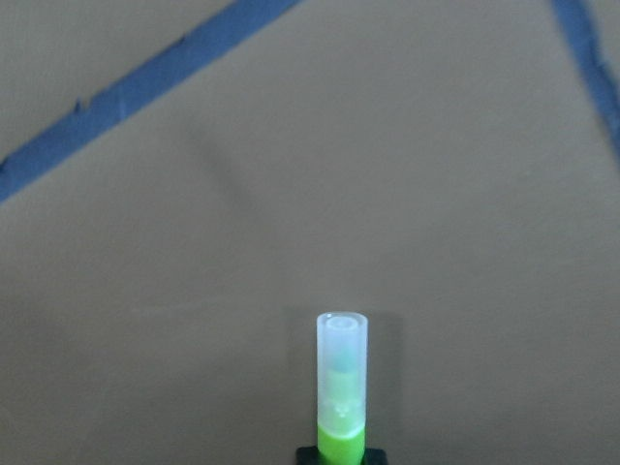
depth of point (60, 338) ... 0.160m
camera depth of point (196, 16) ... 0.145m
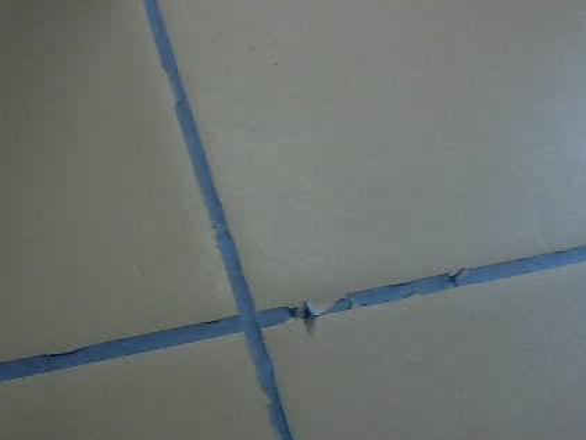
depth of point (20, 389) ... 0.315m
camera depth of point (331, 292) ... 0.376m
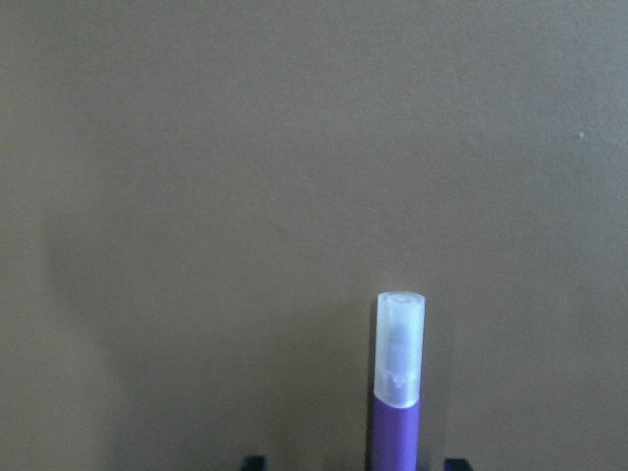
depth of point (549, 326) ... 0.160m
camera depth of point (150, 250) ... 0.157m
